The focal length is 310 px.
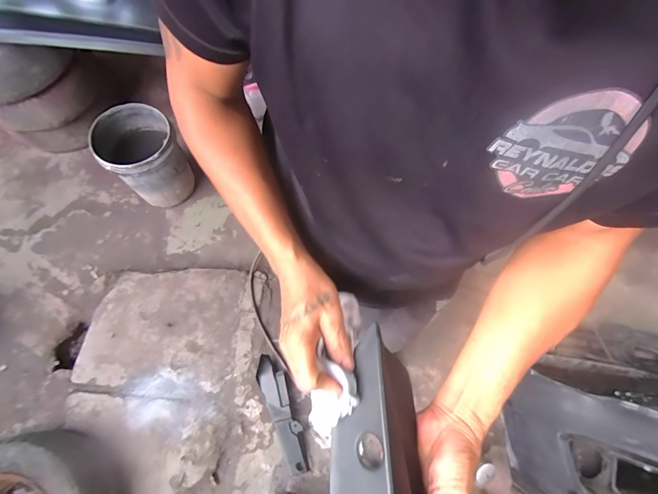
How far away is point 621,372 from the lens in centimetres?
125.5

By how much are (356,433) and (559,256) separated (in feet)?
0.894

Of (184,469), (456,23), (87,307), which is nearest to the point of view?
(456,23)

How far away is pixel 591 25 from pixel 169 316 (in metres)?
1.402

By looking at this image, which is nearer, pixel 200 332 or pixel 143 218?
pixel 200 332

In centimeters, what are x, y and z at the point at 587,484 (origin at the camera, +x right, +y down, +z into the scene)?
(81.2, 75.0, 97.1)

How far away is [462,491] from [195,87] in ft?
1.528

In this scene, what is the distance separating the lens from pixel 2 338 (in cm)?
127.4

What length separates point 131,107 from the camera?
1.231 meters

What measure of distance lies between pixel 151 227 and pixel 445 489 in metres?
1.566

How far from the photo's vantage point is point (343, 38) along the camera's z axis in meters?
0.186

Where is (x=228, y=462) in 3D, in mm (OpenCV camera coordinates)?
(-362, 771, 1085)

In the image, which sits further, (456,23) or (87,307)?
(87,307)

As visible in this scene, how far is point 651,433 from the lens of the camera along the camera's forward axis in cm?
87.6

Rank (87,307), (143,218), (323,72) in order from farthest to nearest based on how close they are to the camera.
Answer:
1. (143,218)
2. (87,307)
3. (323,72)

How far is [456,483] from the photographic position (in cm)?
28.6

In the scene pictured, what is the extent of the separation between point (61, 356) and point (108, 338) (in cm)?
29.8

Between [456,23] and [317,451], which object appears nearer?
[456,23]

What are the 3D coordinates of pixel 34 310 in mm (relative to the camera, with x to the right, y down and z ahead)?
(-1247, 270, 1292)

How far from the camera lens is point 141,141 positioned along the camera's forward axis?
1401 mm

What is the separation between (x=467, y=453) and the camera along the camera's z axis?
0.301 m

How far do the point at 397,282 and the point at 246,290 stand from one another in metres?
1.066

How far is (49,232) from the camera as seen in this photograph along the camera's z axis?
1414mm
